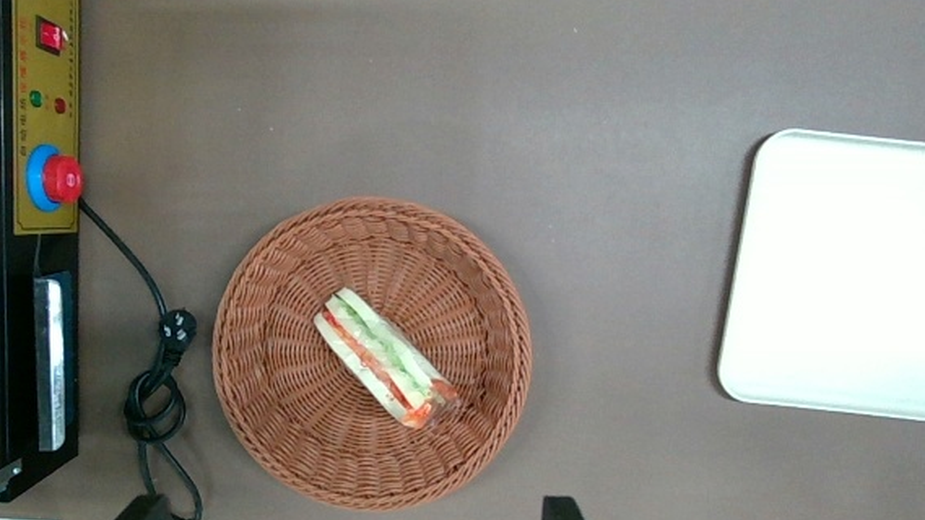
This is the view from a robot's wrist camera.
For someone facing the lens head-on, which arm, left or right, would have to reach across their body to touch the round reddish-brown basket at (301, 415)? left
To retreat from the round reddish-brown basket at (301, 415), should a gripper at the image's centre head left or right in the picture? right
